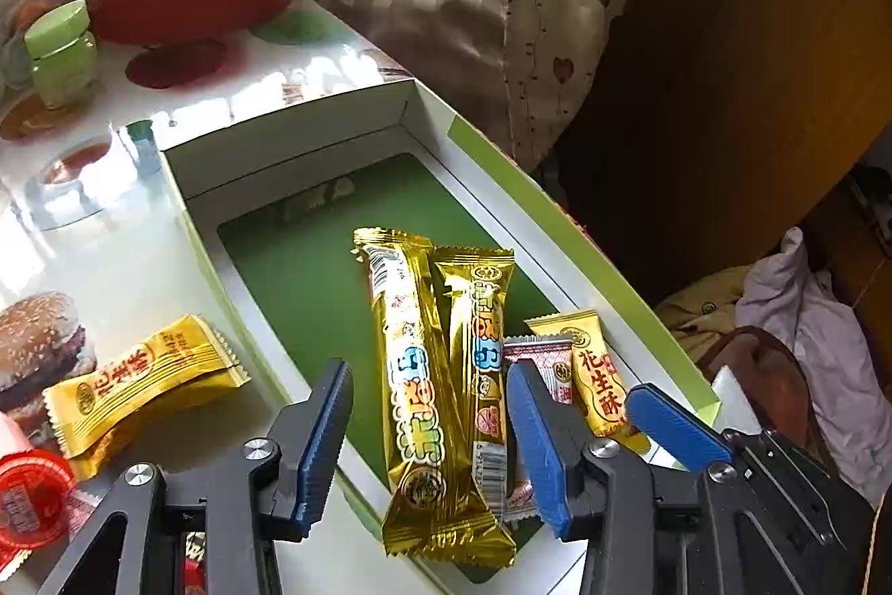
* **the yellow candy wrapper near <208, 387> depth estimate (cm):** 12.4
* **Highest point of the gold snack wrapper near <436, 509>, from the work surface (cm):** 4.1
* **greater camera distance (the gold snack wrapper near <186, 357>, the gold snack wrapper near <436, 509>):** gold snack wrapper near <186, 357>
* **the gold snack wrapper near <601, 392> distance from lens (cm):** 15.8
